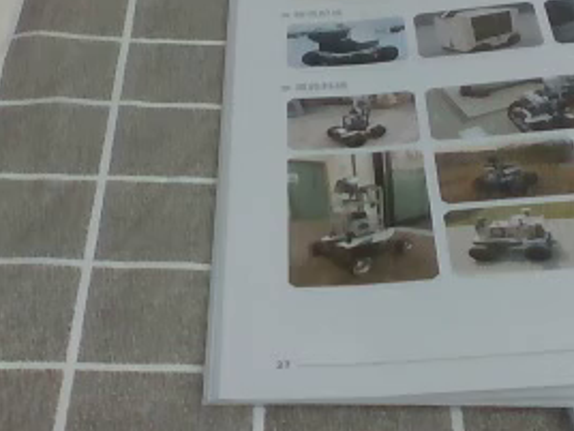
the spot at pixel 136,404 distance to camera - 34.0 cm
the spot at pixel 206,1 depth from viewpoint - 50.9 cm
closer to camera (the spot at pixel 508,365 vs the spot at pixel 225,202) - The spot at pixel 508,365
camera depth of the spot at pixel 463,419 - 33.6 cm
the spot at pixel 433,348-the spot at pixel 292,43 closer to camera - The spot at pixel 433,348
